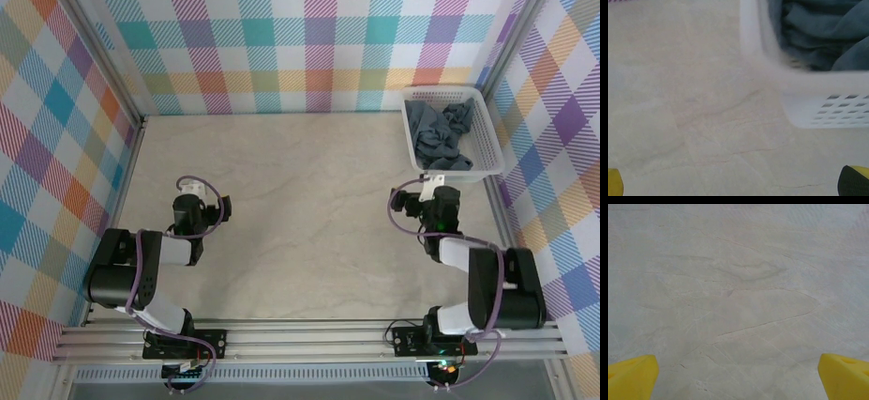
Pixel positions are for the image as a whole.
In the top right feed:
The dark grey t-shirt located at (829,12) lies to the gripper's right.
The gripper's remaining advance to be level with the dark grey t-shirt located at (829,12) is 14.8cm.
